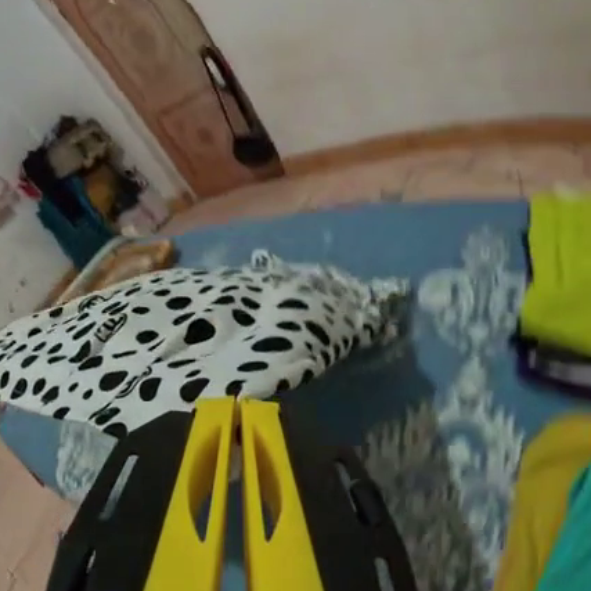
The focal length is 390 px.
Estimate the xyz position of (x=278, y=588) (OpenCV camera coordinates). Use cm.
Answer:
(-0.1, 5.1, 5.5)

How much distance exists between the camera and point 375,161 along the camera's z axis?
2.558 metres

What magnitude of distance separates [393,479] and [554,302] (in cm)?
31.5

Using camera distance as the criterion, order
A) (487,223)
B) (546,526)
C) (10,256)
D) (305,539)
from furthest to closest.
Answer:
(10,256)
(487,223)
(546,526)
(305,539)

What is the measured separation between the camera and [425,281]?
0.746 meters

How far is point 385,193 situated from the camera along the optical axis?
2.182 metres

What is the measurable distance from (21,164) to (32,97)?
68.8 centimetres

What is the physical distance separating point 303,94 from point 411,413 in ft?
8.026

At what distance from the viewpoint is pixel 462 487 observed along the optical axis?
0.429 meters

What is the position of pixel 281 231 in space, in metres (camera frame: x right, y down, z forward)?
(-0.036, -0.181, 1.116)

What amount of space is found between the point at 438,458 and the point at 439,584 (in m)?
0.167

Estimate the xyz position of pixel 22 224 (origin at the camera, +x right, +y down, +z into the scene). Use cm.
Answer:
(-246.3, -82.3, 311.0)

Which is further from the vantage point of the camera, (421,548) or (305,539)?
(421,548)

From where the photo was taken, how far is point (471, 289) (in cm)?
68.6

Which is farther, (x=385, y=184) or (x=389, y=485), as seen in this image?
(x=385, y=184)

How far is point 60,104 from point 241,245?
10.119 feet

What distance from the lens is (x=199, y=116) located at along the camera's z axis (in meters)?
2.901

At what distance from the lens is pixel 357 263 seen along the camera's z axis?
0.870 metres

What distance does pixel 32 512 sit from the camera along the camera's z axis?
1.468 m

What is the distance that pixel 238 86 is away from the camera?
259.6cm

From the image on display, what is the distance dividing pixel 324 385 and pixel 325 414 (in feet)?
0.196

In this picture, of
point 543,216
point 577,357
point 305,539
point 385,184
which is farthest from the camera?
point 385,184
